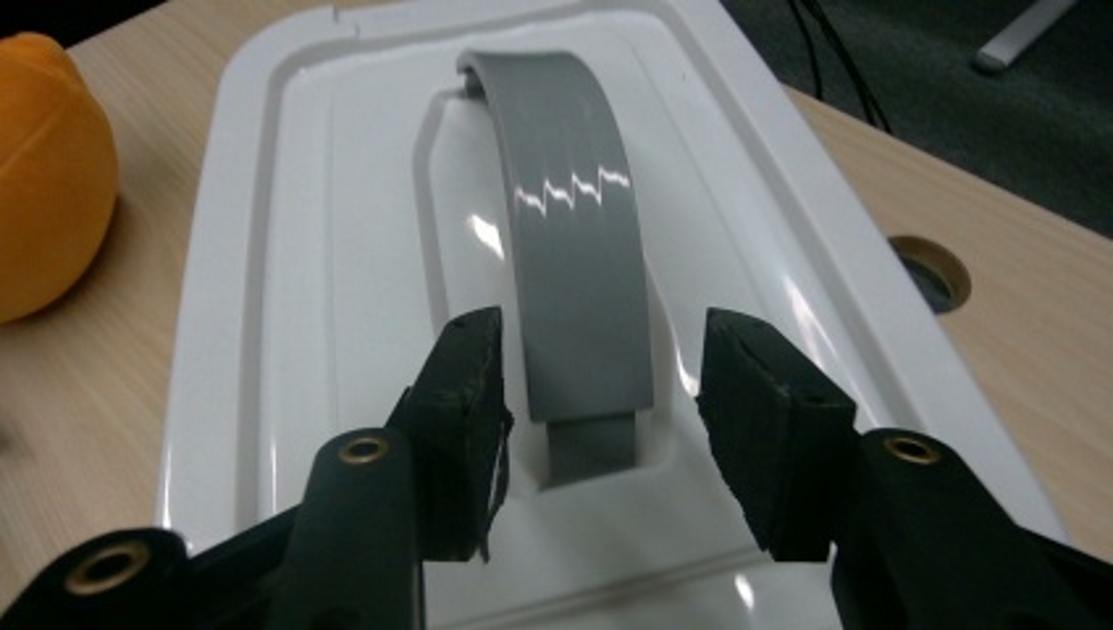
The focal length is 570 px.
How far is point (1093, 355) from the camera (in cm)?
26.6
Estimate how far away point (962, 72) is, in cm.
131.2
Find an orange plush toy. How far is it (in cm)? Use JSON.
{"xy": [45, 169], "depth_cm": 26.1}
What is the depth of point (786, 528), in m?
0.077
